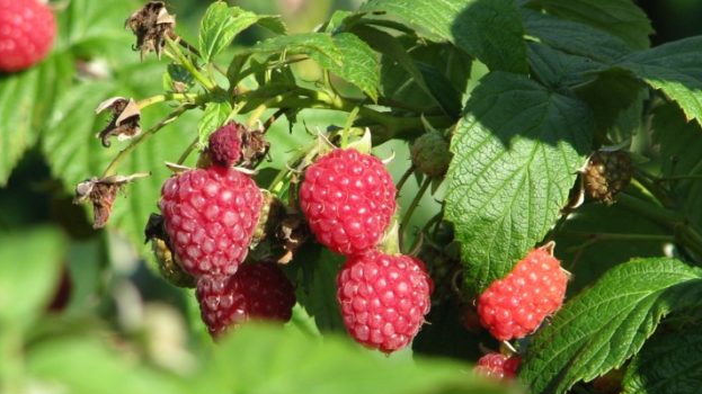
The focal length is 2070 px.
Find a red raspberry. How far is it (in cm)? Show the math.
Location: (210, 218)
Endpoints: (207, 275), (213, 166)
Size in the image = √((213 − 207)² + (275 − 166)²) = 109 px
Real size ≈ 2.2 cm
Distance = focal length × real size / size in the image = 2070 × 2.2 / 109 = 41.8 cm
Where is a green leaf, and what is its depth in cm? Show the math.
Location: (511, 170)
Endpoints: (474, 290), (539, 86)
Size in the image = √((539 − 474)² + (290 − 86)²) = 214 px
Real size ≈ 4.4 cm
Distance = focal length × real size / size in the image = 2070 × 4.4 / 214 = 42.6 cm
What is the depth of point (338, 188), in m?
0.41
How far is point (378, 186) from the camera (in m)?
0.42
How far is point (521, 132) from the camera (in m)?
0.43
